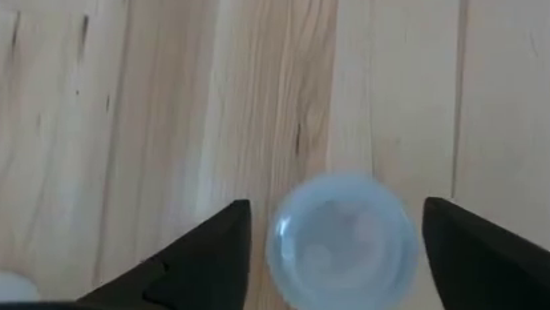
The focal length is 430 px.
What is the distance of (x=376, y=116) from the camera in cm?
15.0

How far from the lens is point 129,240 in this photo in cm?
15.4

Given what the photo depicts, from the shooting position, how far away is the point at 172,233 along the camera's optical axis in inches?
6.03

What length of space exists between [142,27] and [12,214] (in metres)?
0.083

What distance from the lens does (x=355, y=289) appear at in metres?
0.137

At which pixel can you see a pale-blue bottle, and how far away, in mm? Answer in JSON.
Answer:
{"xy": [340, 250], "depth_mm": 137}

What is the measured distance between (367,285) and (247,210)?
0.056 m

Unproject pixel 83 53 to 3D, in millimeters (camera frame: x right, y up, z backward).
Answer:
(-72, 38, -164)

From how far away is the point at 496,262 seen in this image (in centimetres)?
7.2

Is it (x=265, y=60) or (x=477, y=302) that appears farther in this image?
(x=265, y=60)

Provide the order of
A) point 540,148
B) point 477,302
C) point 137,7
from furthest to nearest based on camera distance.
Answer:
point 137,7
point 540,148
point 477,302

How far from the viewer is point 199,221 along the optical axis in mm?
153

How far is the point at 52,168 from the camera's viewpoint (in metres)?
0.160

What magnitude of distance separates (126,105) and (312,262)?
8.7 centimetres

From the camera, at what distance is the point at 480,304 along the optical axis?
78 mm

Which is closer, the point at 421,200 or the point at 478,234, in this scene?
the point at 478,234

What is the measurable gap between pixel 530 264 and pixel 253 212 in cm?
9.7

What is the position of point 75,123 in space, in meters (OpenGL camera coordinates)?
(-0.073, 0.012, -0.161)
